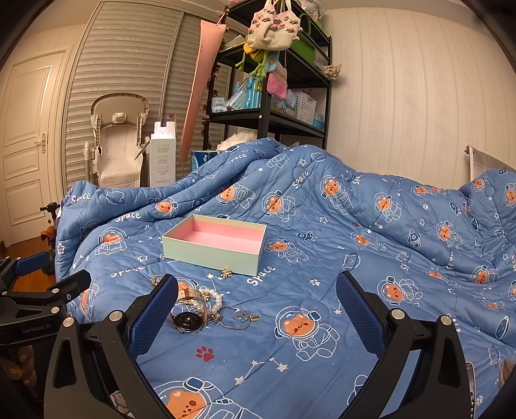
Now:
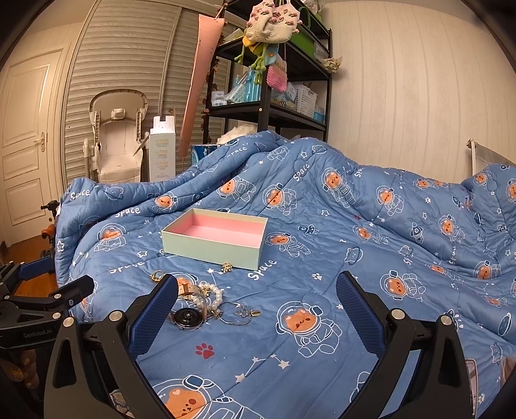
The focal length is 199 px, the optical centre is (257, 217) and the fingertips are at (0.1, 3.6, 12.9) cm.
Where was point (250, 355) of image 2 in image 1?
[249, 358]
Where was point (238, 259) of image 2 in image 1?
[238, 265]
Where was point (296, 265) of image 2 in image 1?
[294, 271]
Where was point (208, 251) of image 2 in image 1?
[207, 257]
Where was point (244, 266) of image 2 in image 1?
[243, 272]
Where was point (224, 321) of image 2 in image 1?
[224, 326]
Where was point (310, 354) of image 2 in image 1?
[308, 358]
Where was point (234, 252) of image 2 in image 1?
[233, 258]
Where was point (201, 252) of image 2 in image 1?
[201, 258]
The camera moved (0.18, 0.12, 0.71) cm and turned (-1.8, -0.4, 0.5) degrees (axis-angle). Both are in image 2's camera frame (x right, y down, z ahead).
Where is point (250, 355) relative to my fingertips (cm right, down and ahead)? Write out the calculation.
Same point in image 1: (249, 358)
Lens distortion: too large to triangulate
Estimated depth ≈ 19.1 cm
Right of the camera ≈ -0.9 cm
Down from the camera ≈ 16.1 cm
From the fingertips = (right, down, depth) − fingertips = (-0.9, 16.1, 19.1) − (0.1, 3.6, 12.9) = (-1.0, 12.5, 6.2) cm
Between the fingers? no
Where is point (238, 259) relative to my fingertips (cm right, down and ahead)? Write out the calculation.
Same point in image 1: (238, 265)
Lens distortion: small
Without the rotation = (238, 265) rotated by (1.8, 0.4, -0.5) degrees = (240, 259)
Parallax in x = 240 − 238 = 2 px, too small to triangulate
Estimated depth ≈ 35.2 cm
Right of the camera ≈ -3.4 cm
Down from the camera ≈ 7.6 cm
From the fingertips = (right, down, depth) − fingertips = (-3.4, 7.6, 35.2) − (0.1, 3.6, 12.9) = (-3.5, 4.0, 22.3) cm
Between the fingers? no
